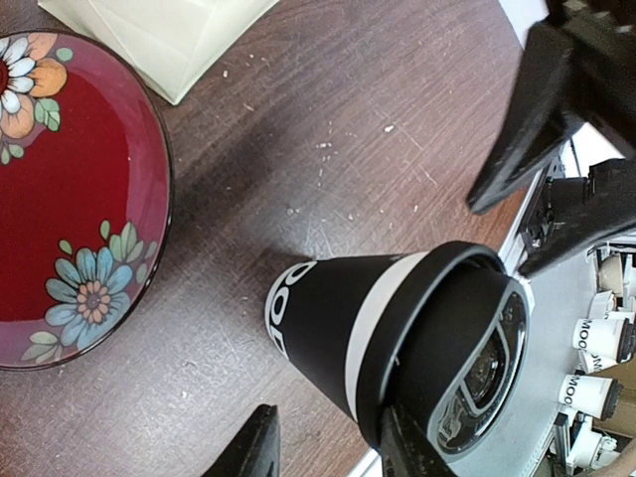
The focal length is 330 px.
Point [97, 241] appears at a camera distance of 13 centimeters.
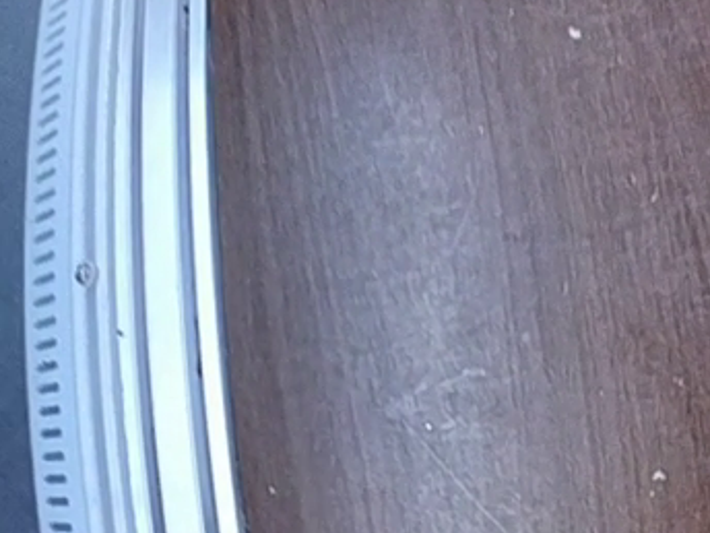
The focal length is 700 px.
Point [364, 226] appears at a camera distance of 25 centimeters.
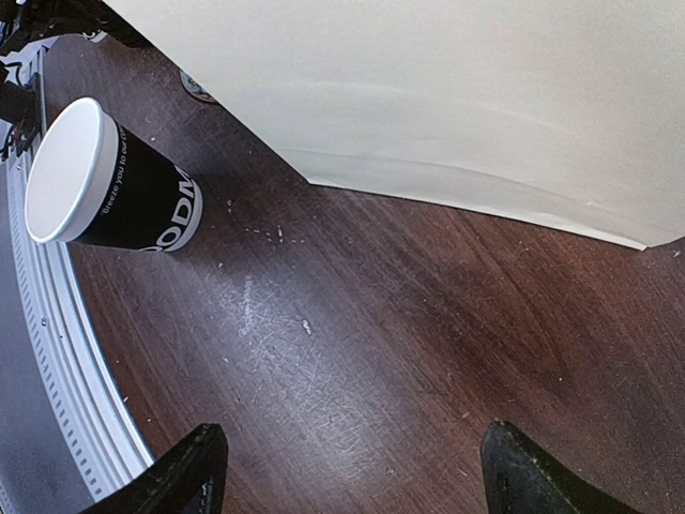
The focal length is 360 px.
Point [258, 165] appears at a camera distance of 24 centimeters.
